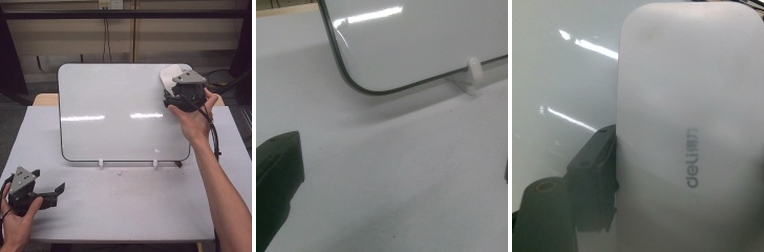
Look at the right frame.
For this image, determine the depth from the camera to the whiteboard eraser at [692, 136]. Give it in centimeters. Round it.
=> 8 cm.
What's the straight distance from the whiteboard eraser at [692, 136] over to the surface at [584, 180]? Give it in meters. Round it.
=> 0.04 m.
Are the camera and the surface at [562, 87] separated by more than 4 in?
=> Yes.
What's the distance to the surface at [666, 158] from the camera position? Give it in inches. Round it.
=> 3 in.
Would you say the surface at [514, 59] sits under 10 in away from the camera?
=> Yes.
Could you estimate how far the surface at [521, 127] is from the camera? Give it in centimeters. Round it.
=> 14 cm.
